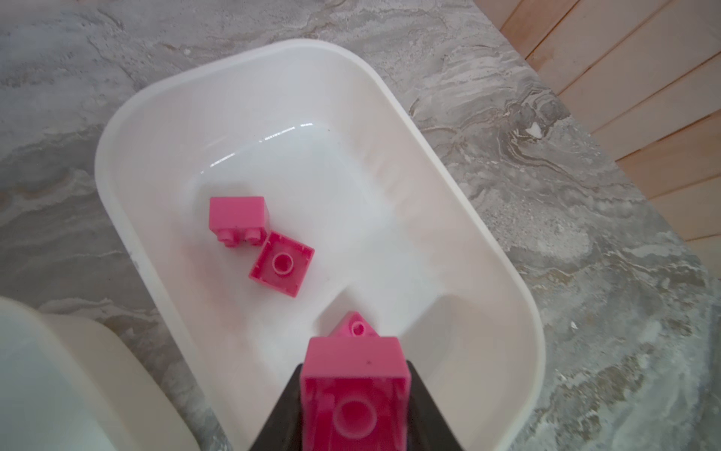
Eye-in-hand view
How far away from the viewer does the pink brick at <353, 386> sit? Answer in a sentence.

The pink brick at <353, 386> has a depth from the camera of 0.077 meters.

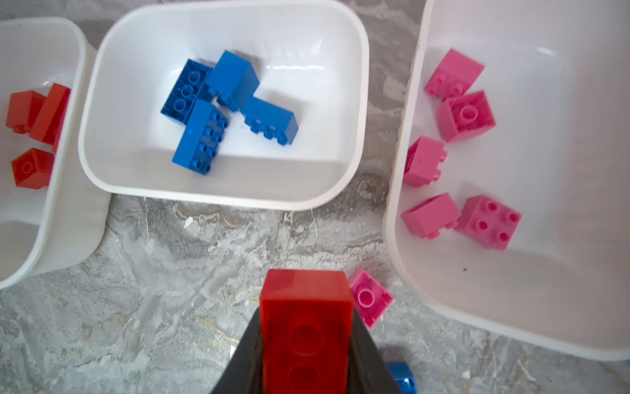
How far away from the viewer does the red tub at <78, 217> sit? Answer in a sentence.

The red tub at <78, 217> has a depth from the camera of 0.215 meters.

